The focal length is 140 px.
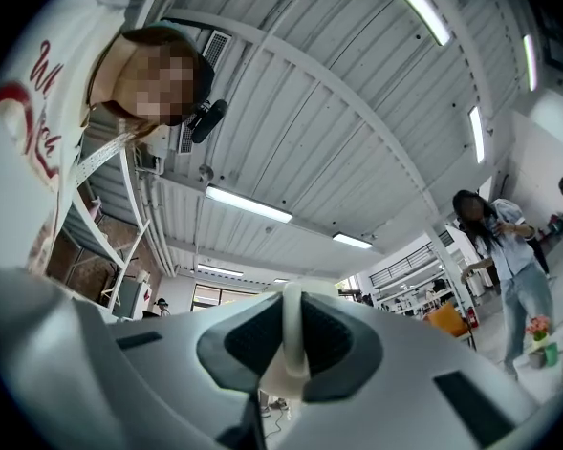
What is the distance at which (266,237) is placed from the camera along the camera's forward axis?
3.17m

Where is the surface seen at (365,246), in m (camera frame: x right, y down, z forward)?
(1.913, 0.491, 2.972)

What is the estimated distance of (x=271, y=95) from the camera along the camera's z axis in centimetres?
123.0

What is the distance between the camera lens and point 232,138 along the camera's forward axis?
1588 millimetres

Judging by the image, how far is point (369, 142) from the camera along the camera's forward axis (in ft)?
5.25

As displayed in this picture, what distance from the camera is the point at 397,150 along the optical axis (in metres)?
1.47

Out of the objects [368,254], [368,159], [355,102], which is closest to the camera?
[355,102]

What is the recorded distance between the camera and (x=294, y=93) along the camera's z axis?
1.21 metres

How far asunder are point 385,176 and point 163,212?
4.21m

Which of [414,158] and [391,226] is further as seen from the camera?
[391,226]

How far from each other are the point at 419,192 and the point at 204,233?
184.87 inches

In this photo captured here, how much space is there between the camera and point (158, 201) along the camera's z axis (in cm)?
228.5

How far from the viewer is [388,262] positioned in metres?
8.28

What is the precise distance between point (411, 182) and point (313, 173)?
1.94 meters

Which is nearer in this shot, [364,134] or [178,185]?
[364,134]

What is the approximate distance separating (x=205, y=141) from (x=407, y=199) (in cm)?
371.3

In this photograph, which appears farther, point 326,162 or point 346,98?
point 326,162

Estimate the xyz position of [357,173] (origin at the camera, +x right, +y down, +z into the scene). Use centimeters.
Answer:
(116.2, -79.9, 198.3)

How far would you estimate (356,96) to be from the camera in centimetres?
104.1

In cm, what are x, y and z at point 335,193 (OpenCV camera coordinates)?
(91.1, -52.9, 228.1)

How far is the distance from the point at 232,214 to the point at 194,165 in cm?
107.6

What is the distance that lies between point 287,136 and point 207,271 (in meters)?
4.92

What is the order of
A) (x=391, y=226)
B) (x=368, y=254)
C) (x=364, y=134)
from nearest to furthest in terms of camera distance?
(x=364, y=134), (x=391, y=226), (x=368, y=254)
